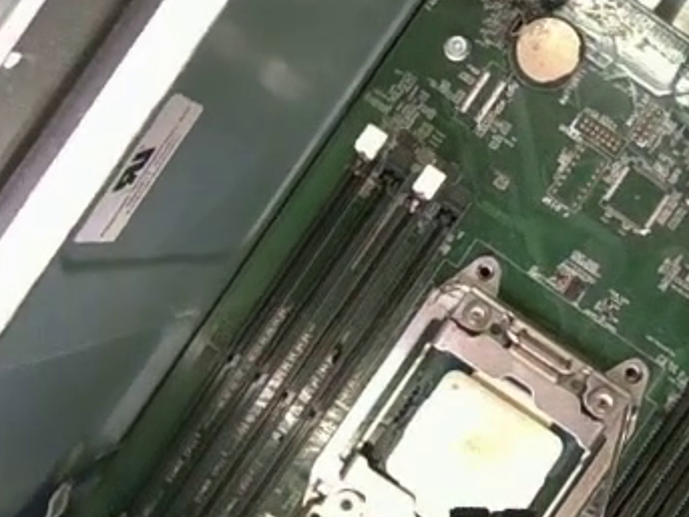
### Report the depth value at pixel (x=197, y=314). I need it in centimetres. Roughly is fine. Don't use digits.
Twenty-five centimetres.

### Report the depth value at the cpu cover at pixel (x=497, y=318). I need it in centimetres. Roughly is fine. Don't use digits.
Twenty-four centimetres.

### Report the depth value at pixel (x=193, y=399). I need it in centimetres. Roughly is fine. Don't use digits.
Twenty-five centimetres.

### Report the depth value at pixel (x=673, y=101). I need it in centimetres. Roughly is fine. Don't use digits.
Twenty-four centimetres.

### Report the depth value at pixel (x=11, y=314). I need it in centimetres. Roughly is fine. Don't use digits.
Eleven centimetres.

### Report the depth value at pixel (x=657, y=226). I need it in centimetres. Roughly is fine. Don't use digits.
Twenty-four centimetres.

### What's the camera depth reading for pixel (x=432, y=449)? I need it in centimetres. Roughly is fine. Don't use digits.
Twenty-four centimetres.

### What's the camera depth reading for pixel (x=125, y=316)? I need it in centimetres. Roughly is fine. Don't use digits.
Nineteen centimetres.

